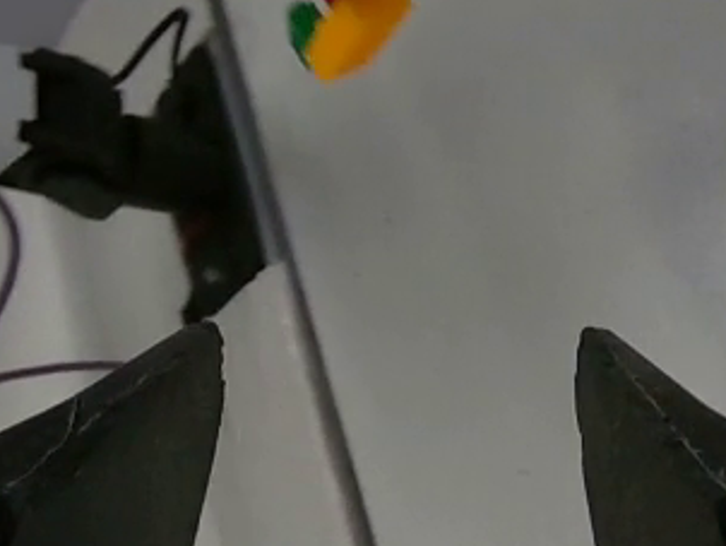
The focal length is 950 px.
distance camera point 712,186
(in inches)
14.4 inches
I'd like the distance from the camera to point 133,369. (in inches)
4.8 inches
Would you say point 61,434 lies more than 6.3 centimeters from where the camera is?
yes
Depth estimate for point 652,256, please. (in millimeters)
385 millimeters
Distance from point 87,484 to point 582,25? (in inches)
15.0 inches
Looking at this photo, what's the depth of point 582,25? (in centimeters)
42.7 centimeters
